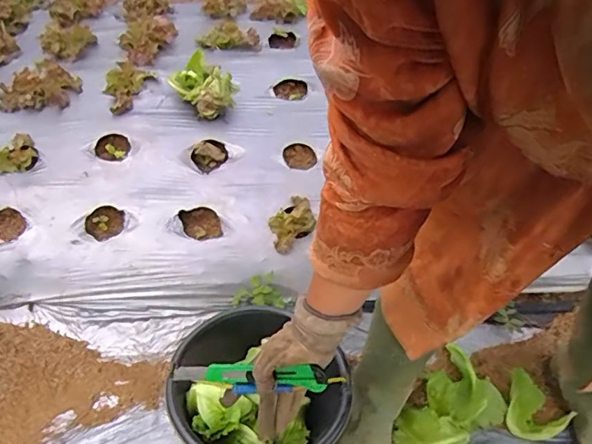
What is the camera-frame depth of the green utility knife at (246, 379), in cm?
60.1
